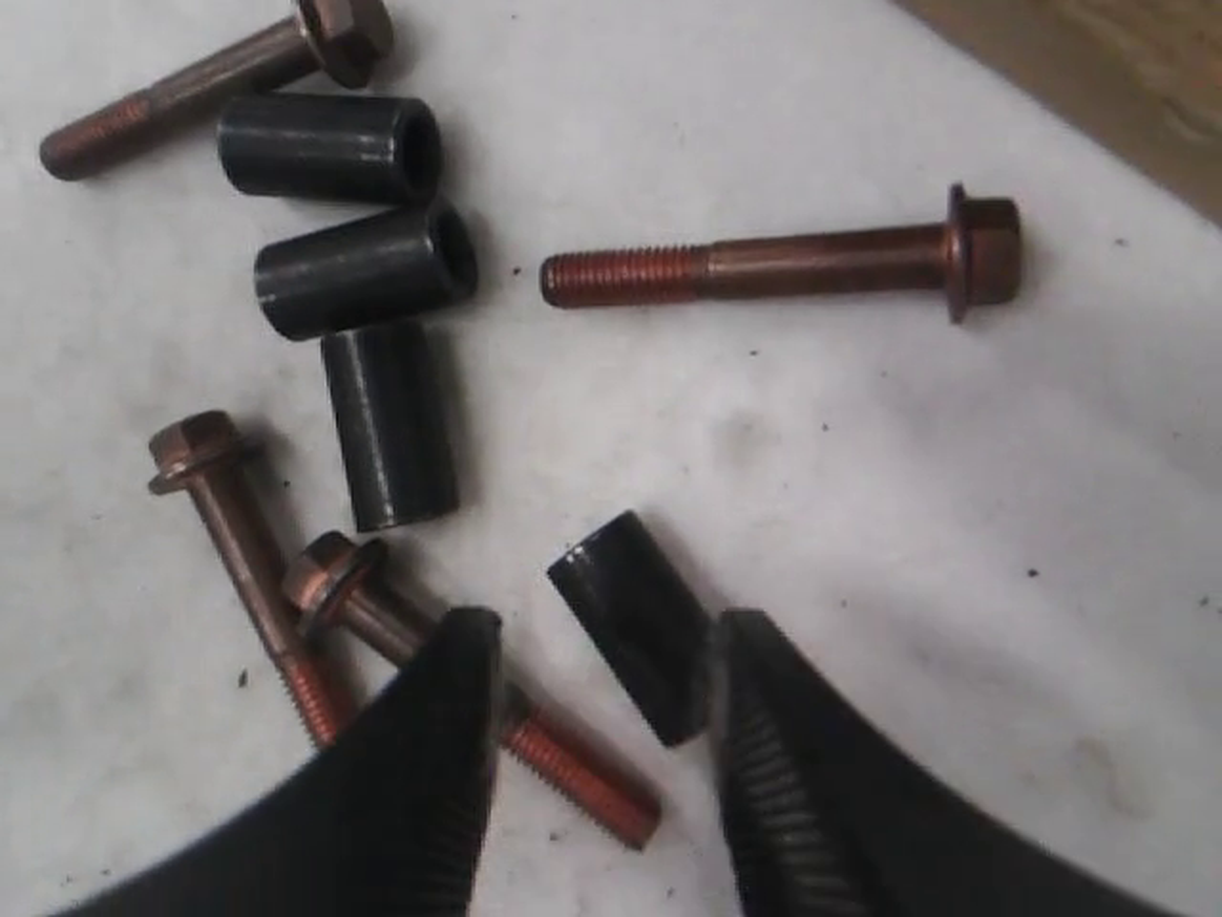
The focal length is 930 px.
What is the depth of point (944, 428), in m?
0.150
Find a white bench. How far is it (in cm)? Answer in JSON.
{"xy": [860, 495], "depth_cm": 15.3}
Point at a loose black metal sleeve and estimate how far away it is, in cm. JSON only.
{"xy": [634, 621], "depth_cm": 14.7}
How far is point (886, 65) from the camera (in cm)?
15.2
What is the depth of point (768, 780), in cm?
9.1
